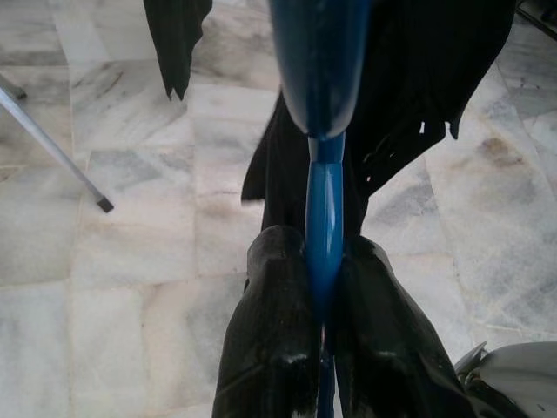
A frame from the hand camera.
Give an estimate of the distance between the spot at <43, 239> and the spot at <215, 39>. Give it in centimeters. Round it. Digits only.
74
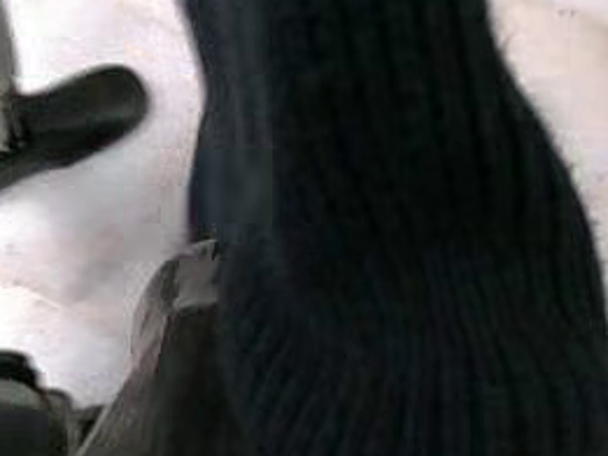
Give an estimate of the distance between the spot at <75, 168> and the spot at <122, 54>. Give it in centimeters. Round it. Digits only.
11
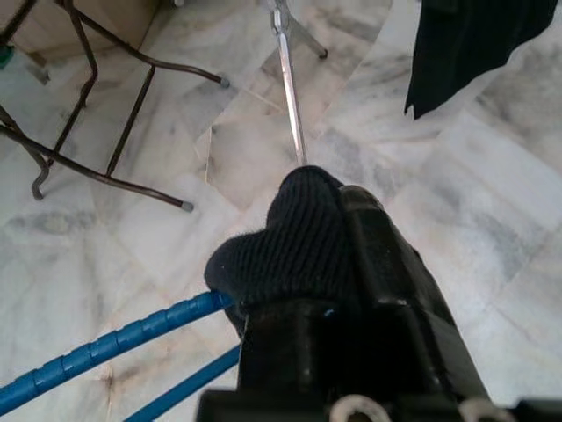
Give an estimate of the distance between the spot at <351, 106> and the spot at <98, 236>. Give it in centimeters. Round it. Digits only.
80
